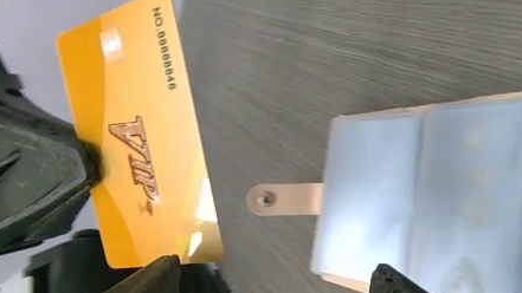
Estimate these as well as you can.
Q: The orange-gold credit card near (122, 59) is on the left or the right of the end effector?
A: left
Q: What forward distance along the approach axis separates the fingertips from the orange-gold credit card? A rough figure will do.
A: 5 centimetres
